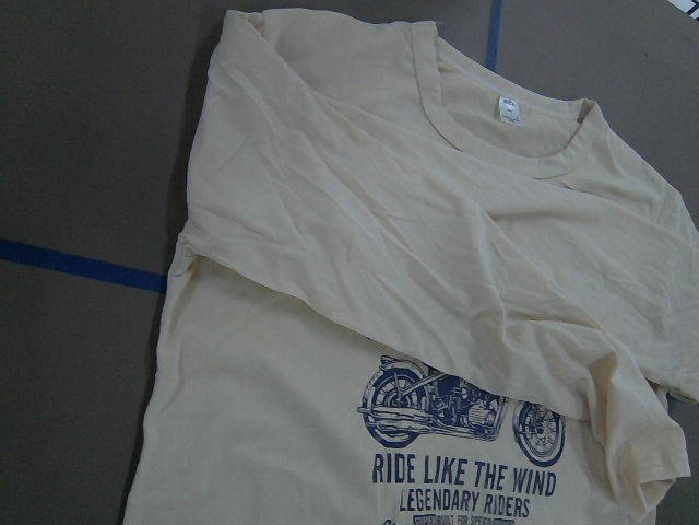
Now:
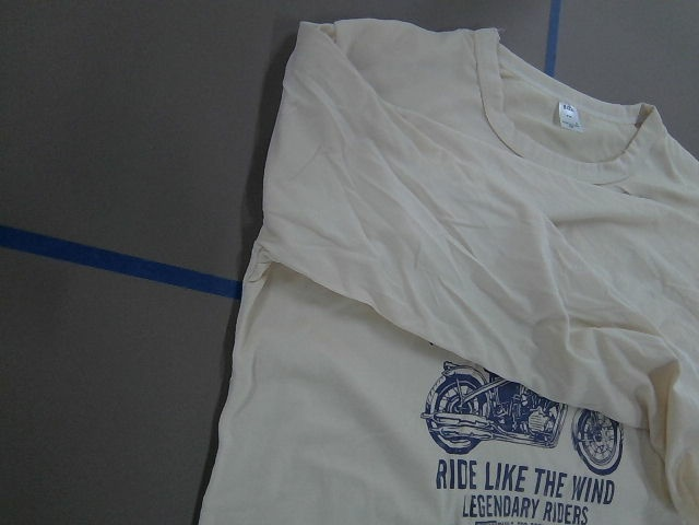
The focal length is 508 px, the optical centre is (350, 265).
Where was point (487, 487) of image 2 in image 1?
[426, 480]
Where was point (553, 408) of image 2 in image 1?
[493, 401]
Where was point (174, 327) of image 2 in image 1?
[91, 323]
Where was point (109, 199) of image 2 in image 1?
[21, 191]
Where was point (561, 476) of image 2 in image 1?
[502, 468]
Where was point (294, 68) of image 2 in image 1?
[222, 58]
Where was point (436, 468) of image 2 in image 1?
[372, 462]
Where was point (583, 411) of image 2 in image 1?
[524, 404]
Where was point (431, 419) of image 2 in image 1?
[368, 413]
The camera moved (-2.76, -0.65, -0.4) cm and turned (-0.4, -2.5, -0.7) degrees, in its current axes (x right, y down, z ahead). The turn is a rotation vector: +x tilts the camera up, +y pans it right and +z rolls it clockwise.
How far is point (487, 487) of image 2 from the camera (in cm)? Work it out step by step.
In image 1: (426, 480)
Lens distortion: small
Corrected for the turn = (426, 480) rotated by (0.4, 2.5, 0.7) degrees = (446, 478)
Disparity in x = 446 - 487 = -41 px
Pixels from centre = 446 - 350 = 96 px
Depth = (focal length * move right - pixels from centre * move ahead) / disparity = (508 * (-2.76) - 96 * (-0.4)) / (-41) = (-1402.08 - (-38.4)) / (-41) = -1363.68 / (-41) = 33.3 cm
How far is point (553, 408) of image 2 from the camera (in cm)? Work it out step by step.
In image 1: (493, 401)
Lens distortion: small
Corrected for the turn = (493, 401) rotated by (0.4, 2.5, 0.7) degrees = (515, 401)
Disparity in x = 515 - 553 = -38 px
Pixels from centre = 515 - 350 = 165 px
Depth = (focal length * move right - pixels from centre * move ahead) / disparity = (508 * (-2.76) - 165 * (-0.4)) / (-38) = (-1402.08 - (-66)) / (-38) = -1336.08 / (-38) = 35.2 cm
